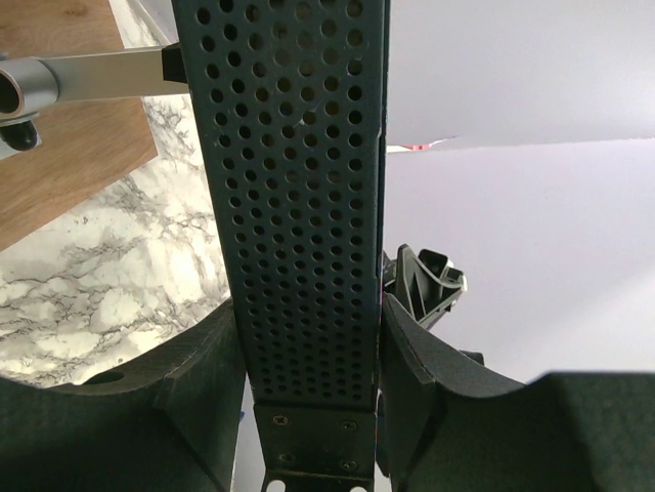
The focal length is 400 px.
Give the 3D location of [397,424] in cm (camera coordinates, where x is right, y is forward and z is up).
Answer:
(1.6, 9.4, -4.1)

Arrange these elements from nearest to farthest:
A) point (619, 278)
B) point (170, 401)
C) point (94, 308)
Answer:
1. point (170, 401)
2. point (94, 308)
3. point (619, 278)

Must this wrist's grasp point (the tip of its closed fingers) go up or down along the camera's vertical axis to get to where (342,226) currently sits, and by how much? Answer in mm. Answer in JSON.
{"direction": "up", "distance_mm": 25}

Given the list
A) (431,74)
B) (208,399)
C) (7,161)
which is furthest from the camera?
(431,74)

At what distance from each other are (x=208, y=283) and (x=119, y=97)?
1.414ft

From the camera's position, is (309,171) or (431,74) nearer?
(309,171)

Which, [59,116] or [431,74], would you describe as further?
[431,74]

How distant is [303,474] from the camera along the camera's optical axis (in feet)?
0.495

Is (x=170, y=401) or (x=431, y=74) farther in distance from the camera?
(x=431, y=74)

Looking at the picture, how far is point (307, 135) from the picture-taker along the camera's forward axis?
9.3 centimetres

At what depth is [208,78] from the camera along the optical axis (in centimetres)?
8.9

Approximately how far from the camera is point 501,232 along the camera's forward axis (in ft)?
2.709

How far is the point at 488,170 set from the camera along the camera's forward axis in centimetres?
86.4

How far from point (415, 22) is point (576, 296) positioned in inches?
22.81

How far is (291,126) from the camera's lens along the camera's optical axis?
92 millimetres

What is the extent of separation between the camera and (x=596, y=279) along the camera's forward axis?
2.517 ft

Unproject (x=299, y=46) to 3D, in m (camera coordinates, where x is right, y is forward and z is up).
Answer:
(-0.007, 0.083, 0.043)

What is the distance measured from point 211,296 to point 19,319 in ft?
1.163

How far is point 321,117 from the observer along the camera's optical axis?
9.0 cm

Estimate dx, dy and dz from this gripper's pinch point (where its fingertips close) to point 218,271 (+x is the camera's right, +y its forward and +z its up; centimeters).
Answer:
(-19.5, 57.0, -1.7)

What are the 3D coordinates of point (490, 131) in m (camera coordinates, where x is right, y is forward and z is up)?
(0.334, 0.835, 0.249)

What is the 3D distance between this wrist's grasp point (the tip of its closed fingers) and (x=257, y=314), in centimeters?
3.1

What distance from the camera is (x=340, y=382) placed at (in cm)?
13.0

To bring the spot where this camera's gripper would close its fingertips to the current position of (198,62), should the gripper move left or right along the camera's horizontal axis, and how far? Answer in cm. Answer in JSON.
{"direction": "left", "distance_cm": 2.3}

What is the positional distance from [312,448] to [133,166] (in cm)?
43.7

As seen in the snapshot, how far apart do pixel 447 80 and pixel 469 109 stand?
0.322 ft

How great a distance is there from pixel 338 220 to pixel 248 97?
1.41 inches
